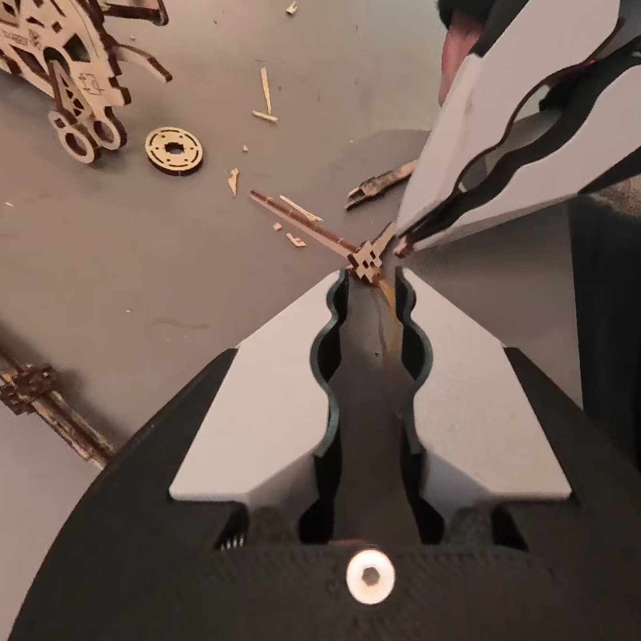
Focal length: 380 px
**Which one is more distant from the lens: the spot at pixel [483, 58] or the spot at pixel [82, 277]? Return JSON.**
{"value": "spot at pixel [82, 277]"}

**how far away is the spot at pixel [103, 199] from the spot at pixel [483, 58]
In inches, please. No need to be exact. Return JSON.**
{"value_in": 6}

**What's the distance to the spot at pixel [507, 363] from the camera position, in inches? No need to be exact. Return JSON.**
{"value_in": 3}

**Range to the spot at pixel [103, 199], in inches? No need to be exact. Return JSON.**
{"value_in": 6}

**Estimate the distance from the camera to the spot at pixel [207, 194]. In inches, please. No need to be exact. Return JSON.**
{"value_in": 7}

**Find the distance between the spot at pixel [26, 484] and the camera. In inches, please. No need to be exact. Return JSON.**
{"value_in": 5}

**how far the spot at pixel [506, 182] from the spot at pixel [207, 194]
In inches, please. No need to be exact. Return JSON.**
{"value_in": 5}

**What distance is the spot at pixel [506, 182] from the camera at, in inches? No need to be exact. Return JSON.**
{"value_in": 5}

